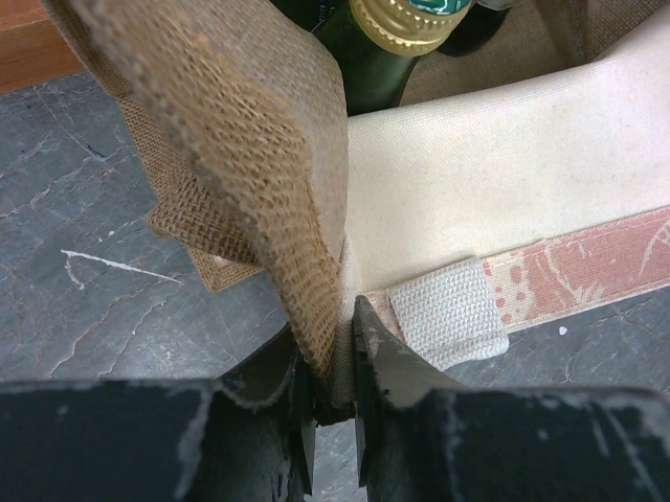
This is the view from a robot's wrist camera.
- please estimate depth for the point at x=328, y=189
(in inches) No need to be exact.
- Around 4 in.
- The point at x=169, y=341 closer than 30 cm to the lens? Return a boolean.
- True
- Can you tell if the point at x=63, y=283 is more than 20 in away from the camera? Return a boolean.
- False
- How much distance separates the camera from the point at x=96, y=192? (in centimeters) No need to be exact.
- Around 24 cm.
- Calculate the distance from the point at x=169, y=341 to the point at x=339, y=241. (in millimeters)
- Around 174 mm.
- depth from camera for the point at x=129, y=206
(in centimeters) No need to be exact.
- Around 24 cm.
